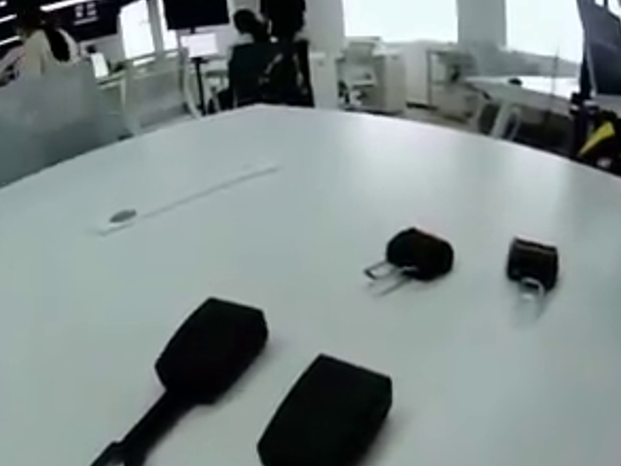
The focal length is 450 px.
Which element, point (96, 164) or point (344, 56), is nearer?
point (96, 164)

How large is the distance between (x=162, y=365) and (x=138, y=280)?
15.4 centimetres

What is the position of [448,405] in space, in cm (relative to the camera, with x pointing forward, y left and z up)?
(24.7, -8.5, -10.0)

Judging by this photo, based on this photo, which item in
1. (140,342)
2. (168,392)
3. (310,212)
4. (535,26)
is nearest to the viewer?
(168,392)

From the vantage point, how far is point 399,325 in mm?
319

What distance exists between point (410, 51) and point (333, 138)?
433.7cm

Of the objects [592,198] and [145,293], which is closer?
[145,293]

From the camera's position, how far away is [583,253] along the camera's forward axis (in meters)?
0.413

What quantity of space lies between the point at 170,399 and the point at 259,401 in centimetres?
5.5

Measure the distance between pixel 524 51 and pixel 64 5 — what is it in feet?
18.961

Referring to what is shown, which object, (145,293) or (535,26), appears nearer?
(145,293)

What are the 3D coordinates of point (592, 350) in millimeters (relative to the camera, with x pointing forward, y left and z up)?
(282, -215, -75)

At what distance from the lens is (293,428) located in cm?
20.8

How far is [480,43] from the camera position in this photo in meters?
4.029

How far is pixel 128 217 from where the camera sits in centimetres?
53.4

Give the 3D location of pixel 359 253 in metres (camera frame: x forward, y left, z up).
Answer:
(0.418, -0.045, -0.018)

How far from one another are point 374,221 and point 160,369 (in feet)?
0.942

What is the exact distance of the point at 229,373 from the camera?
26.8 cm

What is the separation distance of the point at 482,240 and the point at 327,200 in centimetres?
19.0

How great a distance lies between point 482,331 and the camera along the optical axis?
12.12 inches

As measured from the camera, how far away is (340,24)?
5.099 m

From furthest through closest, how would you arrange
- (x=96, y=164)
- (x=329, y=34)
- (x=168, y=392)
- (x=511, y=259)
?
(x=329, y=34) > (x=96, y=164) > (x=511, y=259) > (x=168, y=392)

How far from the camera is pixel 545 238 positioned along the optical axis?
44.1 cm
